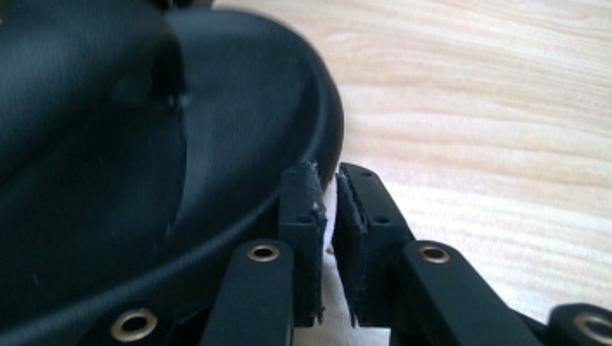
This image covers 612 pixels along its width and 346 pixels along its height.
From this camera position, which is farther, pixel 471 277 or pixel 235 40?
pixel 235 40

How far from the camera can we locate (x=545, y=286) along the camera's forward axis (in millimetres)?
123

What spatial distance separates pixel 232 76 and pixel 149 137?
45 mm

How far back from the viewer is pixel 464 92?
0.173 meters

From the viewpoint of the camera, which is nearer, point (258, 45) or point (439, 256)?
point (439, 256)

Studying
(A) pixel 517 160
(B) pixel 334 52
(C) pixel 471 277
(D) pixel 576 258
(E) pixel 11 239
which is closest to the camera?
(C) pixel 471 277

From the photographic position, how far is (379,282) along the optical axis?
78 mm

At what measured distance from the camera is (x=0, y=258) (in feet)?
0.279

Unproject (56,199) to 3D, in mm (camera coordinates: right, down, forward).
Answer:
(-65, 7, 95)

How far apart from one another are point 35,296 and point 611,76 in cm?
25.3

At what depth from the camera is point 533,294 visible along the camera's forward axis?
0.120 metres

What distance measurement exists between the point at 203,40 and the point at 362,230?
0.120 metres

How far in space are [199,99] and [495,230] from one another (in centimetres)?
11.6

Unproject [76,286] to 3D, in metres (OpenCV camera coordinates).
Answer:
(-0.054, 0.027, 0.085)

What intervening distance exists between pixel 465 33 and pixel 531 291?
13.6 cm

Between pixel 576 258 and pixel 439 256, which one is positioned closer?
pixel 439 256

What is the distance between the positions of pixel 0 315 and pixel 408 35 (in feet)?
0.633

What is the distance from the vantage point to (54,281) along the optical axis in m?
0.085

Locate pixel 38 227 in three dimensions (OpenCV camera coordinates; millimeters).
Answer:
(-67, 14, 91)

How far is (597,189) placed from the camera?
0.491ft

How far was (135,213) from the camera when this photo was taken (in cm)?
9.9

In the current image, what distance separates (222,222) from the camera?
9.9 centimetres

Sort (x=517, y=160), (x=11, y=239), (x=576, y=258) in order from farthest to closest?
(x=517, y=160) > (x=576, y=258) > (x=11, y=239)
